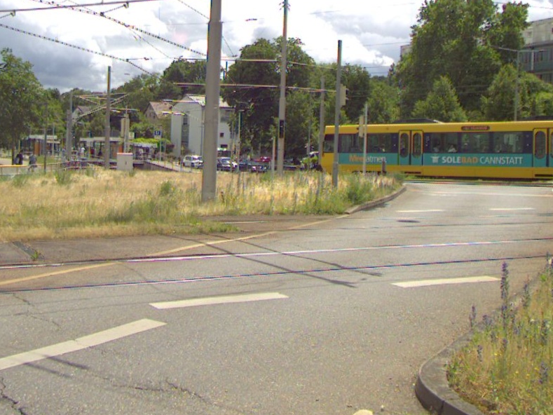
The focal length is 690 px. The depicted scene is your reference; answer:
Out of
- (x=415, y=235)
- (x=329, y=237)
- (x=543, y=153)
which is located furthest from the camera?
(x=543, y=153)

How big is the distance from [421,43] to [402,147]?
4243 cm

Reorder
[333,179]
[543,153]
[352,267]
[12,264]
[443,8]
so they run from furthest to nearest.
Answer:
[443,8] → [543,153] → [333,179] → [352,267] → [12,264]

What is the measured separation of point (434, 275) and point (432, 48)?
254 feet

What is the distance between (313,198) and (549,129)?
27.5 metres

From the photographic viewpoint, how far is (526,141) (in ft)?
135

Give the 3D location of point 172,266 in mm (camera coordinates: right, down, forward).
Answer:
(-1299, 713, 8554)

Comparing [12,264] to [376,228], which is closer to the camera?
[12,264]

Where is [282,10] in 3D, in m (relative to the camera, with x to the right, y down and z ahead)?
(0.38, -11.41, 41.69)

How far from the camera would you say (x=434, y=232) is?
1312 centimetres

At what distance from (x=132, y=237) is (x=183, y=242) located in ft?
2.85

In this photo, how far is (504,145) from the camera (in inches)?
1639

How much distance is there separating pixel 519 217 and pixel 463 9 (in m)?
68.5

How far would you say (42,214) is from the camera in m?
12.6

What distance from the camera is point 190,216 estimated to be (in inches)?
538

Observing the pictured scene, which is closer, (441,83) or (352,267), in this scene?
(352,267)

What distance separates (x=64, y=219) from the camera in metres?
12.7

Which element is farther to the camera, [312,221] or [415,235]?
[312,221]

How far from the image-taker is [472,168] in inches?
1668

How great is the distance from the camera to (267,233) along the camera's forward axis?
38.8 feet

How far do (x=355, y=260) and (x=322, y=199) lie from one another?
740 cm

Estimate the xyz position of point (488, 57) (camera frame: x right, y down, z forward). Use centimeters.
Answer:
(2176, -1533, 7712)

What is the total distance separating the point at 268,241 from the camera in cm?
1101
